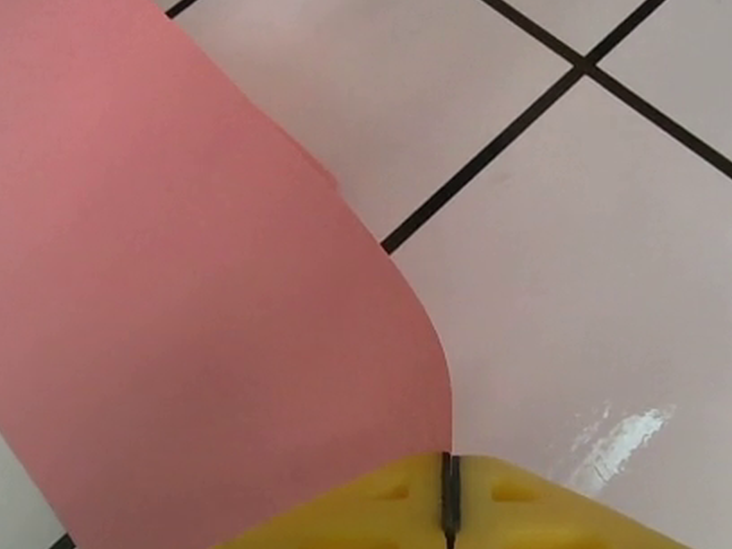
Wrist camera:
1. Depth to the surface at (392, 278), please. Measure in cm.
~14.4 centimeters.
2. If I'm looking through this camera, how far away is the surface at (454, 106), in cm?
~17.9 centimeters.
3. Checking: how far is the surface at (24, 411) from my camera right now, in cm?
~16.8 centimeters.
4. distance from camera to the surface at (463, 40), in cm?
~18.6 centimeters.
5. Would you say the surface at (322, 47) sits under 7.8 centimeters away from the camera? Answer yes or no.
No.
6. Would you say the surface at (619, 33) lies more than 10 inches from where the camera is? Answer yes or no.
No.
